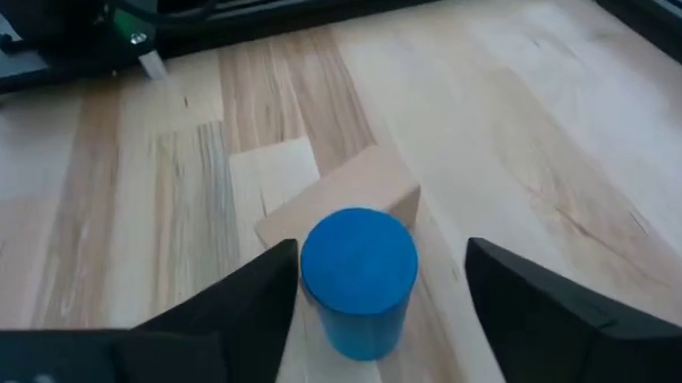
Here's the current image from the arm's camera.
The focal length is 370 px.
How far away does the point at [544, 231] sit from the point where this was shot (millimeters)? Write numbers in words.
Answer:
One hundred fifty-nine millimetres
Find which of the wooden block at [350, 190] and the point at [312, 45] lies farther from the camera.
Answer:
The point at [312, 45]
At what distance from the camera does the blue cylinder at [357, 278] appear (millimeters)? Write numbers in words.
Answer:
Eighty-seven millimetres
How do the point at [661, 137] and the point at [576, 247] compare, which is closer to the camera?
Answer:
The point at [576, 247]
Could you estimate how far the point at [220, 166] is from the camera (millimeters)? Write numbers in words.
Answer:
One hundred ninety-seven millimetres
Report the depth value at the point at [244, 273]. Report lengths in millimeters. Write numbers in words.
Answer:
Eighty millimetres
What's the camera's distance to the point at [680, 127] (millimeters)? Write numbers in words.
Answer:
One hundred eighty-seven millimetres
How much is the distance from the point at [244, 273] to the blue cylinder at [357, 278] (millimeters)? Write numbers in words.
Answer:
Twenty-six millimetres
